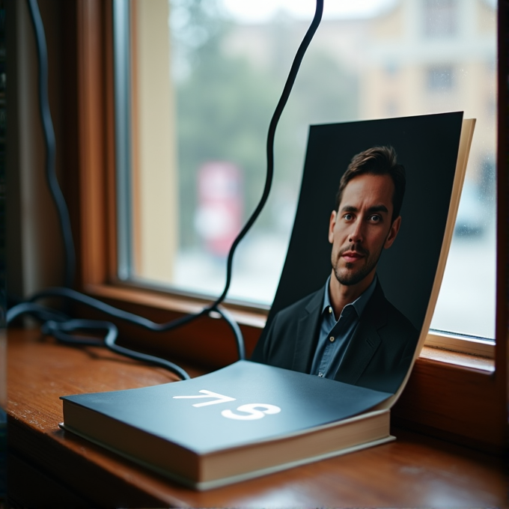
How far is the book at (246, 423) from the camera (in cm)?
43.0
